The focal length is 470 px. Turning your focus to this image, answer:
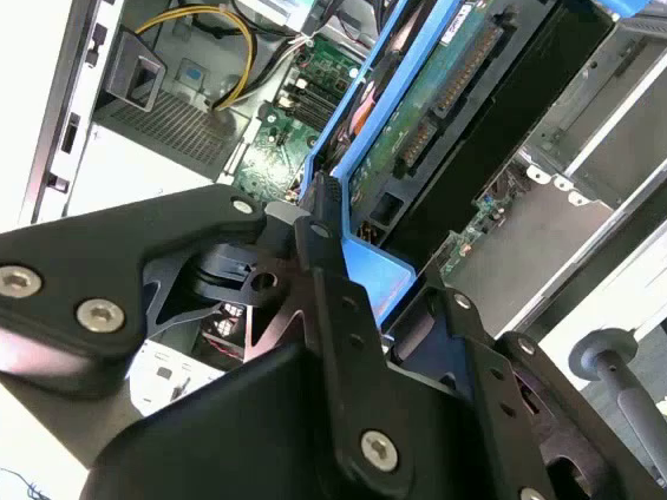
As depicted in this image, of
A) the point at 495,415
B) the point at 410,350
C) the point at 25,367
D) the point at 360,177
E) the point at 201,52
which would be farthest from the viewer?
the point at 201,52

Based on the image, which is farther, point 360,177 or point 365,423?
point 360,177

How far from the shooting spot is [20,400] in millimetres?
62

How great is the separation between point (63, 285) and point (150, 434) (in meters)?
0.027

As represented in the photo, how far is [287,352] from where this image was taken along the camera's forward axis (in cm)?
8.5

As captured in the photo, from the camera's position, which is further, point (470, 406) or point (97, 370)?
point (470, 406)

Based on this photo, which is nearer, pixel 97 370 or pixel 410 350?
pixel 97 370

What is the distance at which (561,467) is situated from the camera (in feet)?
0.338

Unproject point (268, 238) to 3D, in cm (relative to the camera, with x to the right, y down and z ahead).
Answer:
(-1.6, -0.3, 11.5)

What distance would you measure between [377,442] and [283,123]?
389 millimetres

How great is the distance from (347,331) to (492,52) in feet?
0.272

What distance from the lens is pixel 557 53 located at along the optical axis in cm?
11.8

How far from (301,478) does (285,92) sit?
39.1 cm

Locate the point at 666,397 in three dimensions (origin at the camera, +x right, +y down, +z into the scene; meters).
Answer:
(1.332, 0.593, 1.850)

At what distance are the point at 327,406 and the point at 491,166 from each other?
0.091 m

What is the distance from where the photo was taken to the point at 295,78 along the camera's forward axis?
408mm

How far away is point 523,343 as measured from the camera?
12.2cm

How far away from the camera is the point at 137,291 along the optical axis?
75 millimetres

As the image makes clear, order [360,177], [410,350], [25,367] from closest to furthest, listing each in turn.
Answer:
[25,367] < [410,350] < [360,177]

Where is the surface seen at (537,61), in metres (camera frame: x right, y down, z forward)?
(0.052, -0.048, 0.119)

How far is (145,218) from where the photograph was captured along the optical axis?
9.2 cm

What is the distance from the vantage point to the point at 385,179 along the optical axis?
0.446ft

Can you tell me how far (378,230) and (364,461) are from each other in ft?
0.284
